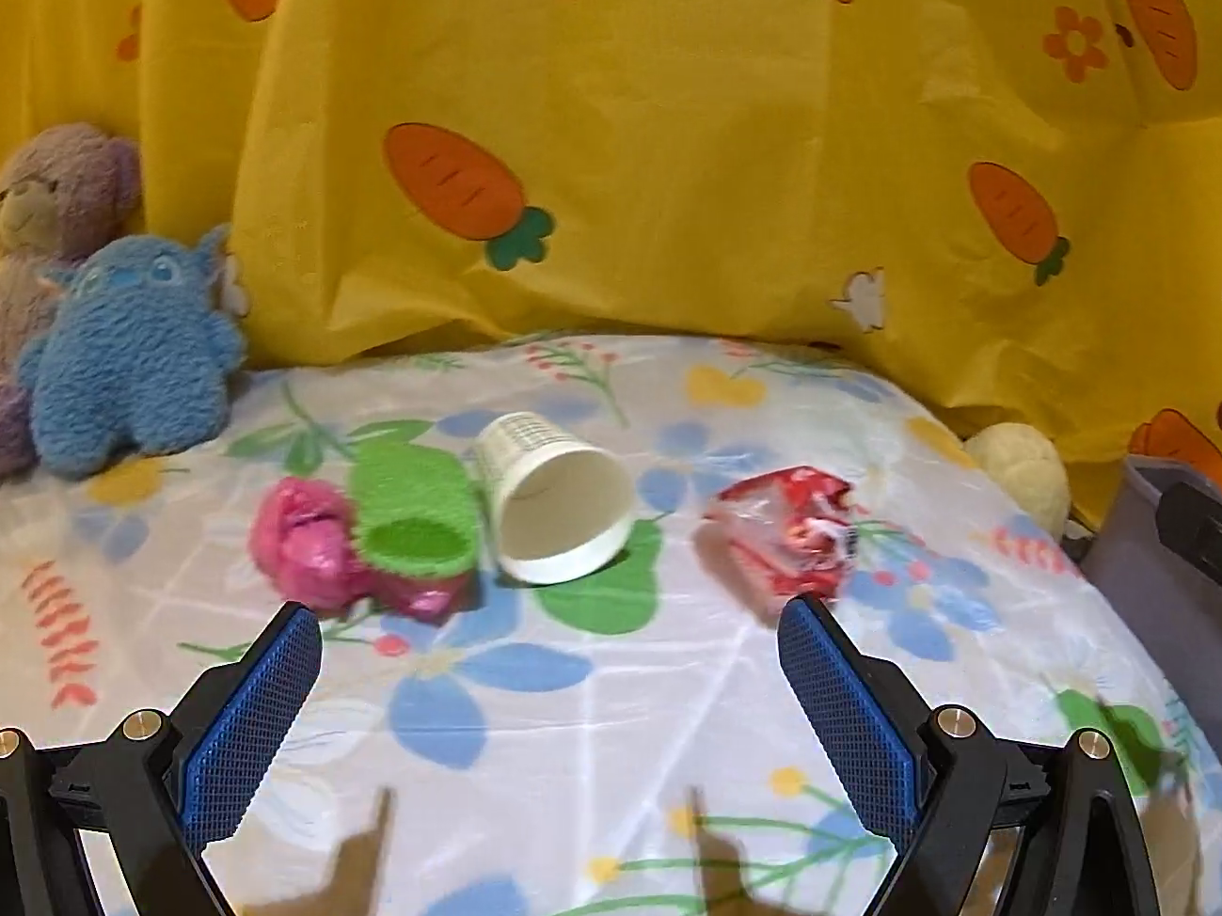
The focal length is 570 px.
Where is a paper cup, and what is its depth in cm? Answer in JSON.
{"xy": [559, 497], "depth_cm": 25.1}
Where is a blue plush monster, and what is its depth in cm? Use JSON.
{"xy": [135, 356], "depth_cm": 32.4}
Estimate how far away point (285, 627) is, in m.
0.096
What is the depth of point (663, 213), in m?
0.408
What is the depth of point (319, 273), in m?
0.376
